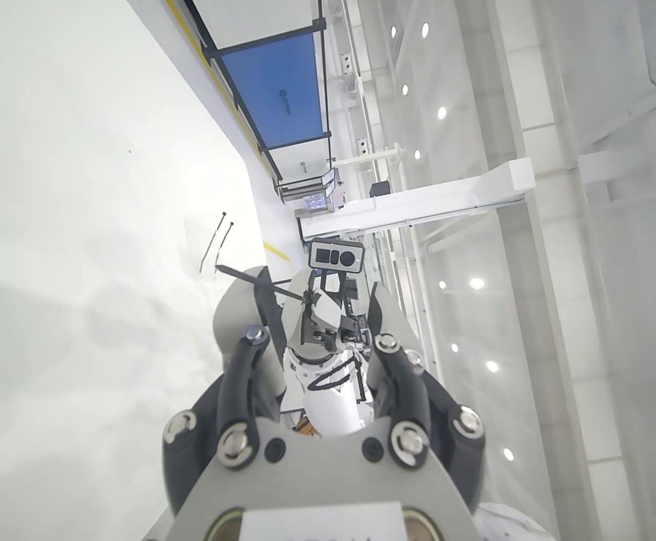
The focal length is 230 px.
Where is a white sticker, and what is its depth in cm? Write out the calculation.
Location: (363, 521)
Endpoints: (242, 521), (403, 521)
Apparent size = 403 − 242 = 161 px
True size ≈ 3.7 cm
Distance = focal length × true size / apparent size = 230 × 3.7 / 161 = 5.3 cm
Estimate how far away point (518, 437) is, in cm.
311.0
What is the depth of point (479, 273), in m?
3.460
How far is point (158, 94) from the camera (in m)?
0.315
